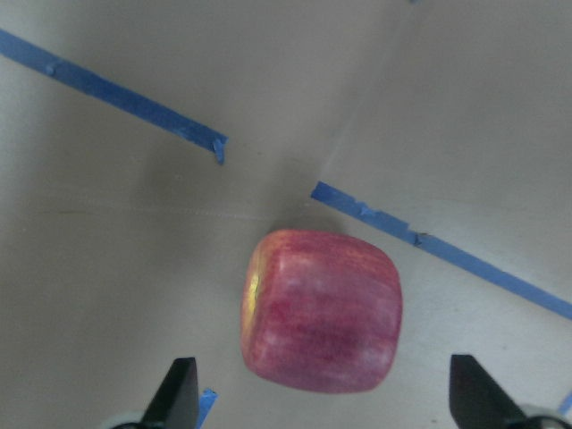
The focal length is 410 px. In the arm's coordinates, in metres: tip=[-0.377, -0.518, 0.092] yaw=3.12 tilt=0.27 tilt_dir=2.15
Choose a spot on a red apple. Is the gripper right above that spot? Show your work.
Red apple: pixel (320, 323)
Spot straight below the gripper: (305, 322)
Error right in the picture ≈ 0.007 m
Error up in the picture ≈ -0.002 m
Picture right, in the arm's axes = (cos(yaw), sin(yaw)) = (cos(3.12), sin(3.12)) = (-1.000, 0.022)
Picture up, in the arm's axes = (-sin(yaw), cos(yaw)) = (-0.022, -1.000)
Move = error right · picture right + error up · picture up = 0.007 · (-1.000, 0.022) + (-0.002) · (-0.022, -1.000) = (-0.007, 0.002) m
New position = tip + move = (-0.377, -0.518) + (-0.007, 0.002) = (-0.384, -0.516) m
Distance to move = √((-0.007)² + 0.002²) = 0.007 m
Lined up (within 0.02 m)? 0.007 < 0.02, so yes
